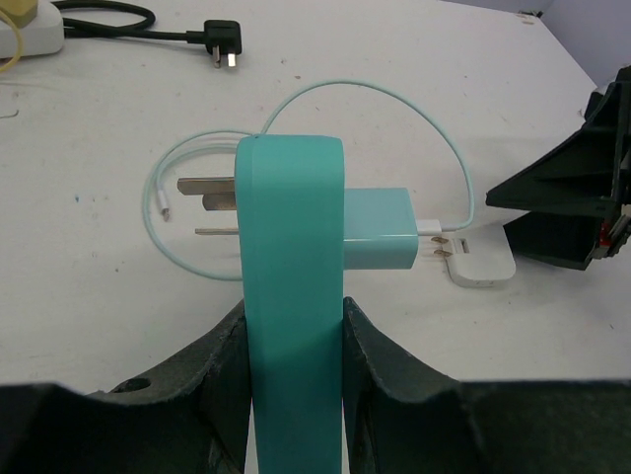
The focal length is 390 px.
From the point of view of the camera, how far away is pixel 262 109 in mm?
366

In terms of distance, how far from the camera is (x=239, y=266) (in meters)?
0.28

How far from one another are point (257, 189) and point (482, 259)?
0.28m

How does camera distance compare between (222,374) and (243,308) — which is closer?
(222,374)

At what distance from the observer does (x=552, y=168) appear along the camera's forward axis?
0.28 m

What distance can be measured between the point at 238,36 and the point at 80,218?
8.82 inches

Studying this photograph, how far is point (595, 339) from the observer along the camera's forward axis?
1.127 ft

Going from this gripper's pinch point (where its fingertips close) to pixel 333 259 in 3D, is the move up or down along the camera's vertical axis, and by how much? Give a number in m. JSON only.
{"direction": "up", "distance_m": 0.019}

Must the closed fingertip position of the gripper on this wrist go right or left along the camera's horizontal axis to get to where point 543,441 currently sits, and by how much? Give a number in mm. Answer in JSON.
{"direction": "right", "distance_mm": 26}

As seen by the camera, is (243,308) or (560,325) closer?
(243,308)

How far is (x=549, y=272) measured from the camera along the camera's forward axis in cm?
37.1

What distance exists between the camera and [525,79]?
0.56 m

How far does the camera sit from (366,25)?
1.654 feet

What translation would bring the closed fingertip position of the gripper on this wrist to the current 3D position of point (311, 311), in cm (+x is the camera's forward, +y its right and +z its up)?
(-3.2, 0.5, 0.3)

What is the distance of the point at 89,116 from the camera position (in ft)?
1.00

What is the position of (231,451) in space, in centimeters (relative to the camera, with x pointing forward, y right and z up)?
(9.5, -2.3, -5.2)

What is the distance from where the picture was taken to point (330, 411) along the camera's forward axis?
0.13m

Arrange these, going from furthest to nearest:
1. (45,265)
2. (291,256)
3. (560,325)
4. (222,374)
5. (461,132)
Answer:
(461,132), (560,325), (45,265), (291,256), (222,374)

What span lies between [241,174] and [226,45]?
32.1 centimetres

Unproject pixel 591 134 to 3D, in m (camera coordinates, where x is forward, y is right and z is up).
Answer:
(0.268, 0.190, 0.074)

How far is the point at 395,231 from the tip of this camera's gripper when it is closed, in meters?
0.06

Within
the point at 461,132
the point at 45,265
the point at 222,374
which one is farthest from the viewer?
the point at 461,132

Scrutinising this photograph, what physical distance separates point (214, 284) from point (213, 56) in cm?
24.1

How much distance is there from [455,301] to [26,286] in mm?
305

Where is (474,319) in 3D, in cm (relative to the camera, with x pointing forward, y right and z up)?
(31.6, 12.6, -6.5)

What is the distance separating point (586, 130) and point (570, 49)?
59.0cm

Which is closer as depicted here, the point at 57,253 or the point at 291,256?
the point at 291,256
